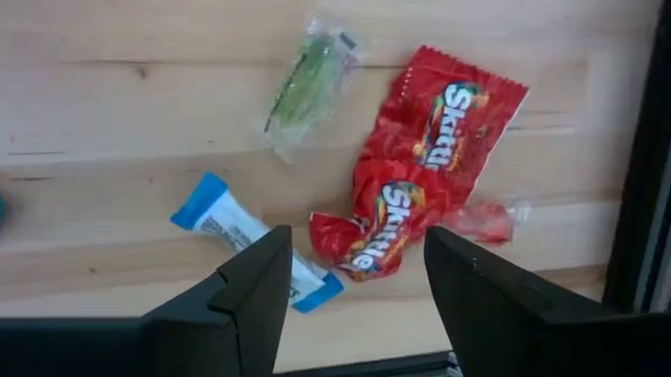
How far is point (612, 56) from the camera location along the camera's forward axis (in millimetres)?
183

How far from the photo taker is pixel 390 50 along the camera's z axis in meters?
0.17

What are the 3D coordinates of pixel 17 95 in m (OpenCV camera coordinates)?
(-0.144, -0.042, 0.158)

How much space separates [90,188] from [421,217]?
16.7 centimetres

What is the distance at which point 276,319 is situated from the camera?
0.285ft

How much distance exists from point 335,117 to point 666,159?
0.19m

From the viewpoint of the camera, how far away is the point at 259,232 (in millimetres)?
173

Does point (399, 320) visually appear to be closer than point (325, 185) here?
No

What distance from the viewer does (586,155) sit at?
198 millimetres

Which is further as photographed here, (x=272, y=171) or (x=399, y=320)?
(x=399, y=320)

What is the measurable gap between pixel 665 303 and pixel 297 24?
0.27 metres

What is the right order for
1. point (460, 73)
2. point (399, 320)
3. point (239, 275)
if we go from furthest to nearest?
1. point (399, 320)
2. point (460, 73)
3. point (239, 275)

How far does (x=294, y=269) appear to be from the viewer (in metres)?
0.18

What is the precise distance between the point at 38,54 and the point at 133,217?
0.275 feet

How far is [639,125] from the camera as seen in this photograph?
0.641 feet

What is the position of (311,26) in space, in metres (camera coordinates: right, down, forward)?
(-0.011, -0.076, 0.163)

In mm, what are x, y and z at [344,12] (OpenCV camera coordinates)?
(4, -82, 163)

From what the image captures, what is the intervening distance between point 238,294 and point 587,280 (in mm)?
241

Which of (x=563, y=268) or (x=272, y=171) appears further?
(x=563, y=268)

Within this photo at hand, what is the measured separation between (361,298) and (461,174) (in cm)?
9.2

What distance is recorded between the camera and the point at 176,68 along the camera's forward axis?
0.16m

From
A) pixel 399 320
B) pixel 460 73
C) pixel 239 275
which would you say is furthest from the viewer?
pixel 399 320

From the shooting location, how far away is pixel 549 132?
0.19 meters
